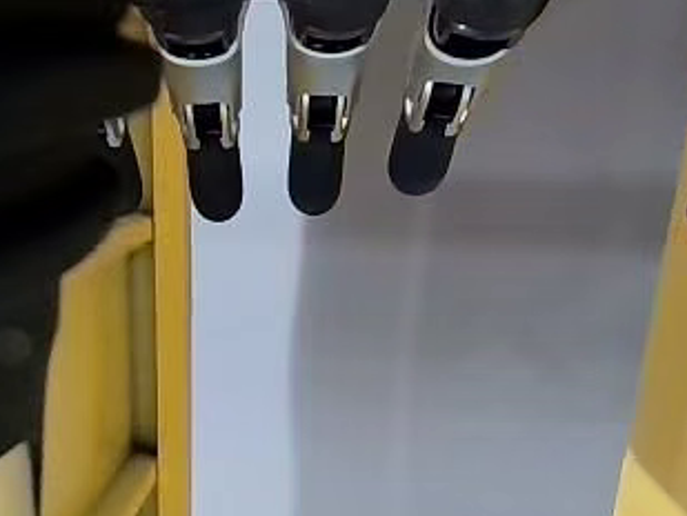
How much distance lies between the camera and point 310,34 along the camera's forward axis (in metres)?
0.154

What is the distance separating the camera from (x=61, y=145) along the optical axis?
2.41 inches

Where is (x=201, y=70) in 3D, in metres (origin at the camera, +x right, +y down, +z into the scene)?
(-0.031, -0.040, 0.153)

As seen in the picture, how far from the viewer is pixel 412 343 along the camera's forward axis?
67.5cm

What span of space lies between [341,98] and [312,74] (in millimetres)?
12

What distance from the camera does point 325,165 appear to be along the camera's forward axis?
0.637 ft

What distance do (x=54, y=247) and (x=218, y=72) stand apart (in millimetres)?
104

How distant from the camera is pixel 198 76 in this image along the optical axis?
15.5 centimetres

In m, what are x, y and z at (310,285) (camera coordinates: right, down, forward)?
(-0.033, 0.027, 0.672)

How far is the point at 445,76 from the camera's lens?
149 mm

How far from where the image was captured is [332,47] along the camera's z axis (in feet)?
0.520

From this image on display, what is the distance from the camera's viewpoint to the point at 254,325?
0.682m

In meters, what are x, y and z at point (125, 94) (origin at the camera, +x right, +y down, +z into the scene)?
(-0.020, -0.015, 0.065)

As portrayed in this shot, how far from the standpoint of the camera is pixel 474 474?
27.32 inches
